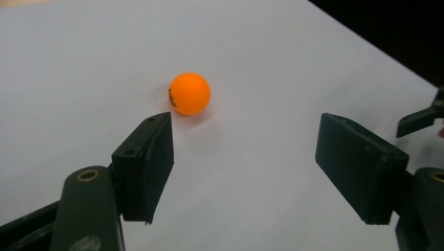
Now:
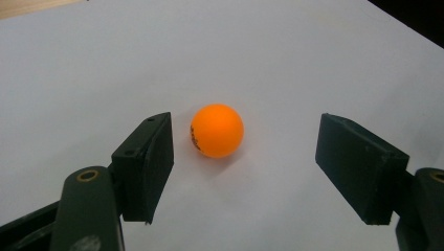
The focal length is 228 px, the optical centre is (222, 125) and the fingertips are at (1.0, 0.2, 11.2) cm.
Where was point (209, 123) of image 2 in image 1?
[184, 87]
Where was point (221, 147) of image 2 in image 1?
[193, 106]
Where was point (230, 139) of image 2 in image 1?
[201, 100]
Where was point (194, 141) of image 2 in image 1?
[171, 99]
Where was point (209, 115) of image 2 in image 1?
[184, 81]
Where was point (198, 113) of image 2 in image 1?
[175, 79]
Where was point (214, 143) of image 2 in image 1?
[187, 103]
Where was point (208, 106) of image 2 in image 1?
[183, 74]
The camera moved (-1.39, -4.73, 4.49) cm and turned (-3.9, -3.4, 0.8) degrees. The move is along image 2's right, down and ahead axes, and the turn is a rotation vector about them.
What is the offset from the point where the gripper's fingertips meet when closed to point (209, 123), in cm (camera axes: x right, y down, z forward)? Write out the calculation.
Same point in image 1: (184, 87)
Lens distortion: small
Without the rotation = (184, 87) rotated by (3.9, 3.4, -0.8) degrees = (197, 72)
Shift in y = 72 - 123 = -51 px
Pixels from centre = 72 - 125 = -53 px
Depth = (focal length · move down - pixels from centre · move ahead) / shift = (228 · (-4.73) - (-53) · 4.49) / (-51) = (-1078.44 - (-237.97)) / (-51) = -840.47 / (-51) = 16.5 cm
Right of the camera = (x - centre x) · depth / focal length = (209 - 222) · 16.5 / 228 = -0.9 cm
Down from the camera = (y - centre y) · depth / focal length = (123 - 125) · 16.5 / 228 = -0.1 cm
From the fingertips = (right, down, depth) - fingertips = (-0.9, -0.1, 16.5) - (1.0, 0.2, 11.2) = (-1.9, -0.3, 5.3) cm
Would closing now pinch that exact spot? no
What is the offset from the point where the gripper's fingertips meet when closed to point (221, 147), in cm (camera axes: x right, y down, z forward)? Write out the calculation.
Same point in image 1: (193, 106)
Lens distortion: small
Without the rotation = (193, 106) rotated by (3.9, 3.4, -0.8) degrees = (206, 91)
Shift in y = 91 - 147 = -56 px
Pixels from centre = 91 - 125 = -34 px
Depth = (focal length · move down - pixels from centre · move ahead) / shift = (228 · (-4.73) - (-34) · 4.49) / (-56) = (-1078.44 - (-152.66)) / (-56) = -925.78 / (-56) = 16.5 cm
Right of the camera = (x - centre x) · depth / focal length = (221 - 222) · 16.5 / 228 = -0.1 cm
Down from the camera = (y - centre y) · depth / focal length = (147 - 125) · 16.5 / 228 = 1.6 cm
From the fingertips = (right, down, depth) - fingertips = (-0.1, 1.6, 16.5) - (1.0, 0.2, 11.2) = (-1.1, 1.4, 5.3) cm
Would closing now pinch that exact spot? no
